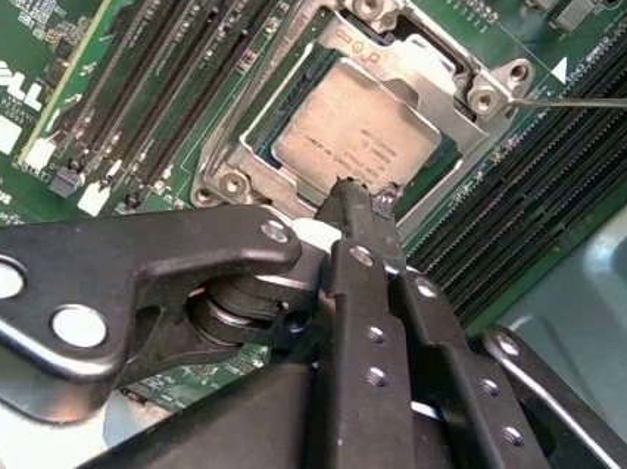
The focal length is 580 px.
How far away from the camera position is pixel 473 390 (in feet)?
0.296

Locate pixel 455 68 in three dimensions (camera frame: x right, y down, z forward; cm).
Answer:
(4.4, -5.1, 18.0)

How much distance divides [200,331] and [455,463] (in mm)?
53

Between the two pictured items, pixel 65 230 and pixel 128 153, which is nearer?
pixel 65 230

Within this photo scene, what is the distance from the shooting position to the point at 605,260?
0.668 ft

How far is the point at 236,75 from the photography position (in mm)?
181

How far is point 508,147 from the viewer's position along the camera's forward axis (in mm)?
194

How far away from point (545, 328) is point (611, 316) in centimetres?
2.5

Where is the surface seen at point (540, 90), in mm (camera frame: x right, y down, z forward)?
(72, -45, 185)

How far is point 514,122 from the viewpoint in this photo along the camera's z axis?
19.0 centimetres

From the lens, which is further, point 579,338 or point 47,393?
point 579,338

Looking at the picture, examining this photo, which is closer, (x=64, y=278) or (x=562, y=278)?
(x=64, y=278)

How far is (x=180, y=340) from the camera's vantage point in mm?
108

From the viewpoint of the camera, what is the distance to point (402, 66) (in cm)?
16.5

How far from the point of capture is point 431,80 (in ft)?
0.546

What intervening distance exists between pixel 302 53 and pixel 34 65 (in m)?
0.083

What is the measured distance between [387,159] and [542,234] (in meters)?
0.065

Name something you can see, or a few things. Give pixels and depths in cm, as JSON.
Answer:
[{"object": "cpu", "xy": [355, 127], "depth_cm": 18.1}]
